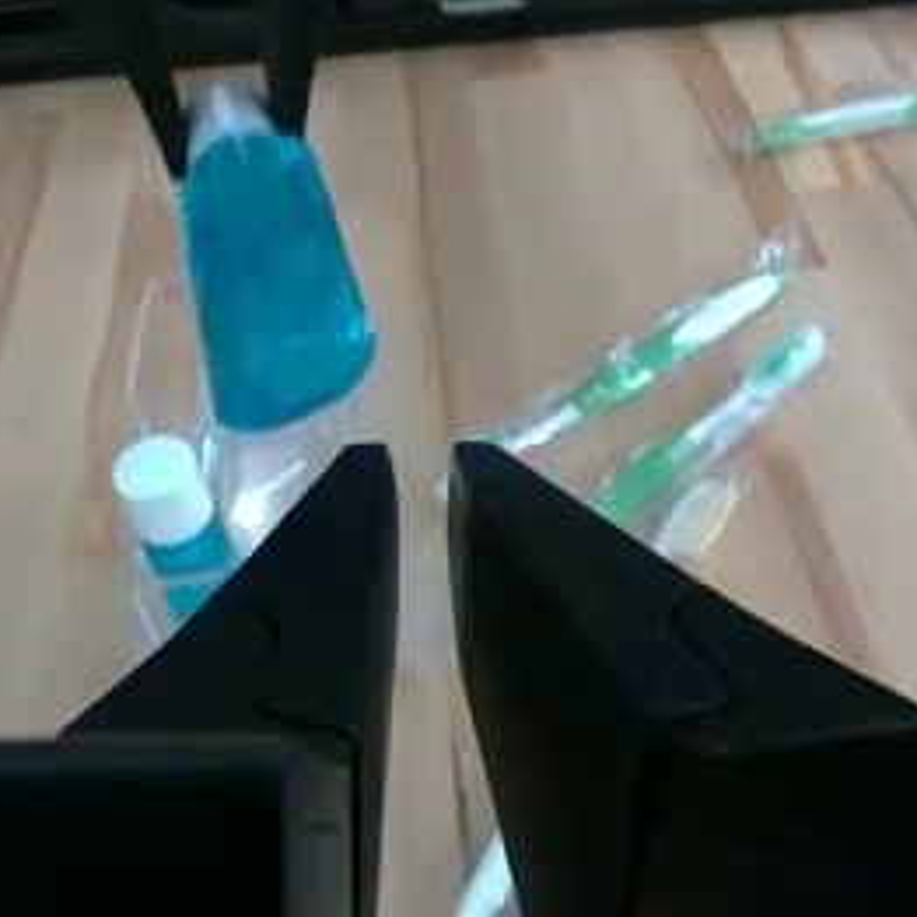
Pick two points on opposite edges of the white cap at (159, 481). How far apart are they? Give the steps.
Physical span ≈ 2.8 cm
Edge pixels: (144, 442), (183, 540)
Span in the image = √((183 - 144)² + (540 - 442)²) = 105 px
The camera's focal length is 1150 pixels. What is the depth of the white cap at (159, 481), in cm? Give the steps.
Depth = focal length · physical span / span in the image = 1150 · 2.8 / 105 = 30.7 cm
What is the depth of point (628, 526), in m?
0.385
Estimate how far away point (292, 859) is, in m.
0.037
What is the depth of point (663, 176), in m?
0.528
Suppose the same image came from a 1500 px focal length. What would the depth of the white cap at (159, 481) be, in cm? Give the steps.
Depth = focal length · physical span / span in the image = 1500 · 2.8 / 105 = 40.0 cm
